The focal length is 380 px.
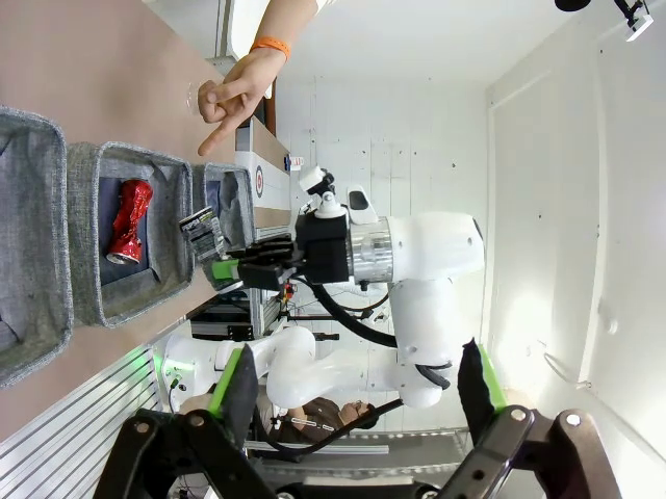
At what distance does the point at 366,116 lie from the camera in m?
3.552

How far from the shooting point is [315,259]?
45.5cm

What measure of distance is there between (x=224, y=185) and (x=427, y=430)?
161.15 inches

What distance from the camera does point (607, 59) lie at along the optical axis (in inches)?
63.32

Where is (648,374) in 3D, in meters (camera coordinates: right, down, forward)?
(1.617, 0.614, 1.385)

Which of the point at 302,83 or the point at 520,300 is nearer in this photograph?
the point at 520,300

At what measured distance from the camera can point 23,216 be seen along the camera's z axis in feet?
0.965

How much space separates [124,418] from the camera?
705mm

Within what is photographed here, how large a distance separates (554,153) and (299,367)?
8.231 ft

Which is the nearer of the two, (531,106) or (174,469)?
(174,469)

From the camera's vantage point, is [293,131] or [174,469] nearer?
[174,469]

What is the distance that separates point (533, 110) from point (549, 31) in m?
0.698

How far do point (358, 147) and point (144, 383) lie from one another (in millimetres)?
3196

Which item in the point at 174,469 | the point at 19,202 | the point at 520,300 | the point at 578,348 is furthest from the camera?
the point at 520,300

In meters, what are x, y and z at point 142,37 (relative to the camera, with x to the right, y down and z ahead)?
(-0.334, -0.377, 0.513)

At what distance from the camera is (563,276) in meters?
2.328

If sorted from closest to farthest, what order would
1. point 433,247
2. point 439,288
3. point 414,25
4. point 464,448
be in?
point 433,247 → point 439,288 → point 414,25 → point 464,448

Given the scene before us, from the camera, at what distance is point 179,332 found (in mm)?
983

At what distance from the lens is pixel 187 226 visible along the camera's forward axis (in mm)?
464

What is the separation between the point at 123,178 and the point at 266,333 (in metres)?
1.830

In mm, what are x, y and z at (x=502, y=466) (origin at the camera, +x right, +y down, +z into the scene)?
(40, 50, 74)

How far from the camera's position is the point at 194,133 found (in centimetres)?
78.5

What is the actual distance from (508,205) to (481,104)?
1.136m
